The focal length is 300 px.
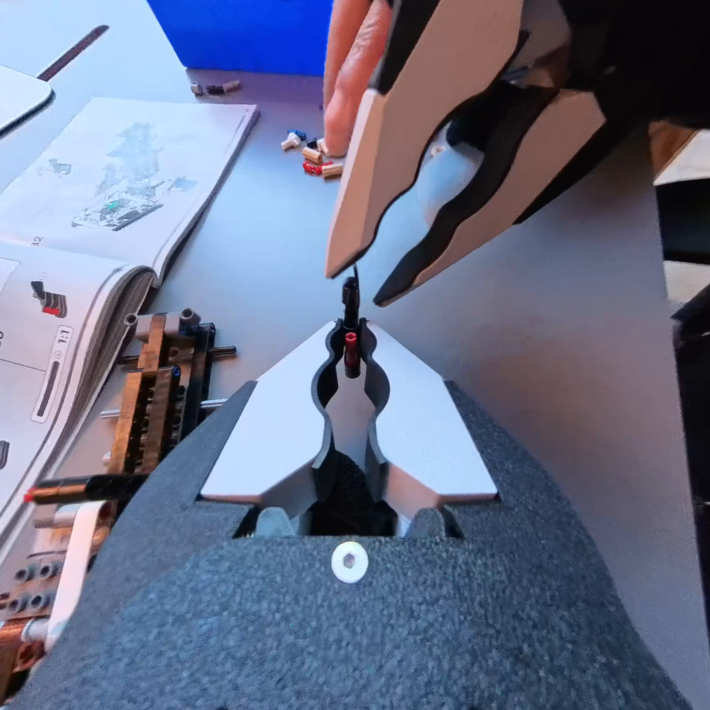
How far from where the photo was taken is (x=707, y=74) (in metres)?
0.181

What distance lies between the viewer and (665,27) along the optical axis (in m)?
0.086

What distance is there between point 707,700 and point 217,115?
45.8 centimetres

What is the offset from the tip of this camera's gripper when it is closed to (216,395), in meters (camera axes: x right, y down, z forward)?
(-0.079, 0.038, 0.017)

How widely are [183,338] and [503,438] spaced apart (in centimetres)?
16.8

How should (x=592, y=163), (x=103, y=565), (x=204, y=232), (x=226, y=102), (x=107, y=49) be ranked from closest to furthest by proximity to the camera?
(x=103, y=565)
(x=592, y=163)
(x=204, y=232)
(x=226, y=102)
(x=107, y=49)

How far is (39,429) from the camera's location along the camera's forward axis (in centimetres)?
16.2

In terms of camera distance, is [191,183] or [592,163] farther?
[191,183]

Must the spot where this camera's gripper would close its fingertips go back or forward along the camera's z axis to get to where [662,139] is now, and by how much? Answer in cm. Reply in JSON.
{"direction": "forward", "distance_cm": 37.5}

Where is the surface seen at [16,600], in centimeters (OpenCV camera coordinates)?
(-10.9, 7.9, 9.5)

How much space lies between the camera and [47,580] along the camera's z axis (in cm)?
9.8

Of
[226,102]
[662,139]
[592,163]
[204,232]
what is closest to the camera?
[592,163]

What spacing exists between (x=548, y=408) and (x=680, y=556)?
7.6 centimetres

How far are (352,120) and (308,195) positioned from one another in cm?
12.1

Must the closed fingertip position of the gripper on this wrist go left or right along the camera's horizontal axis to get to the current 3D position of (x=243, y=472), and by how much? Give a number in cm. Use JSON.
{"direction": "left", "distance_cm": 2.6}

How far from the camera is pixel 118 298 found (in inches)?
7.20

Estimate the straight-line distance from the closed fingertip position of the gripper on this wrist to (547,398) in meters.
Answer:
0.109

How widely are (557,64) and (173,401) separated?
0.209 m

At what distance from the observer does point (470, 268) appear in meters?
0.193

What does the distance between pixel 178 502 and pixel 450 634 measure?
5.5cm

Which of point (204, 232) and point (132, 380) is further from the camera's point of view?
point (204, 232)

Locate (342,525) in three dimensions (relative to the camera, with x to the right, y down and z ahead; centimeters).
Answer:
(-0.6, 7.9, 13.8)

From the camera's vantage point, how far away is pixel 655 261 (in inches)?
7.30

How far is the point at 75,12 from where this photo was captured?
388mm

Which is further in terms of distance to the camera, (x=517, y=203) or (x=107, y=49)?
(x=107, y=49)

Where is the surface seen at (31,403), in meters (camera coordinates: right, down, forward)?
(-0.181, 0.027, 0.166)

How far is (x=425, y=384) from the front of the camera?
0.315 ft
